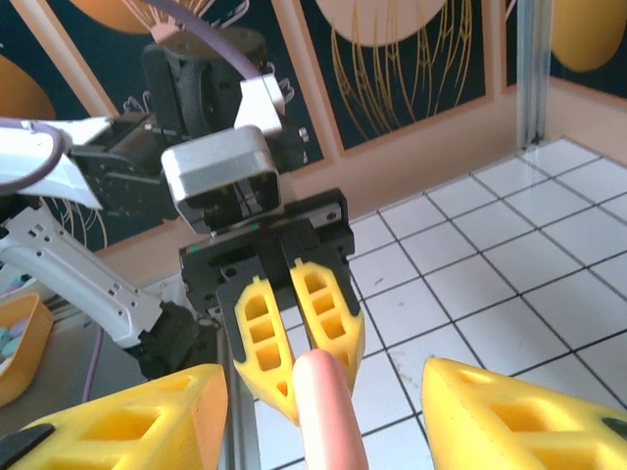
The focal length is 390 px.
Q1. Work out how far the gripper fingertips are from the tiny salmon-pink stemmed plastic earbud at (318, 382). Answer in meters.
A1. 0.052

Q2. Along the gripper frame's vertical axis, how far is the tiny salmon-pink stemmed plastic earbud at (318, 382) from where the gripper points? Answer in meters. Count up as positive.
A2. -0.038

